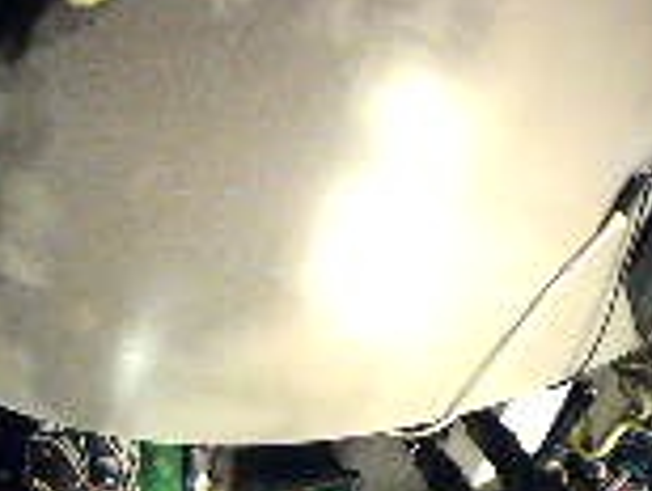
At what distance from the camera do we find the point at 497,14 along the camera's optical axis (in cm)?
13.3

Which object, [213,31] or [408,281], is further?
[408,281]

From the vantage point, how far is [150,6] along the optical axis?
99 mm

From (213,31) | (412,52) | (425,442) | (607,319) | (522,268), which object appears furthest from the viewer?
(425,442)

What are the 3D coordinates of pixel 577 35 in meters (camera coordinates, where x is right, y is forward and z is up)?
(0.176, 0.150, 0.153)

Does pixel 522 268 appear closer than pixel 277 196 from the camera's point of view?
No

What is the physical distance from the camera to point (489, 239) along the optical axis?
19.1 cm

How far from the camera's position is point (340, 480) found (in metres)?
1.041

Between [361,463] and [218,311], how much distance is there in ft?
4.791

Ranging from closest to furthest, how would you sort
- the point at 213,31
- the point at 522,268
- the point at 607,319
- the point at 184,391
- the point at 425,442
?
the point at 213,31, the point at 184,391, the point at 522,268, the point at 607,319, the point at 425,442

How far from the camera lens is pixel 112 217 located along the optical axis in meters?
0.128

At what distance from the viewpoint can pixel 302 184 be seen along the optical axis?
14.5 centimetres

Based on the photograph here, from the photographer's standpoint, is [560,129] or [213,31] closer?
[213,31]

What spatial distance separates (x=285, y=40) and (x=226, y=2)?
0.030 m

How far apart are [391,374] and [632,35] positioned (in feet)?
1.224

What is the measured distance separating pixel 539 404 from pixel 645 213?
1192 millimetres

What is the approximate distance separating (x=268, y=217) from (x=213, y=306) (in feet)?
0.170

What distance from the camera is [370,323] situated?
7.32 inches

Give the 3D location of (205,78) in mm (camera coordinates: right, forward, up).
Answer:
(-51, 117, 65)

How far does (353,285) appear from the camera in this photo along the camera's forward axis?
173 mm

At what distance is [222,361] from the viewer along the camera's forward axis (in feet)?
0.549

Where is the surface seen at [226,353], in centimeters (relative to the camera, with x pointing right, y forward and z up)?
(-5.4, 16.6, -5.7)

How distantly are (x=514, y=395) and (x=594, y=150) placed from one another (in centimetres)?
26.5
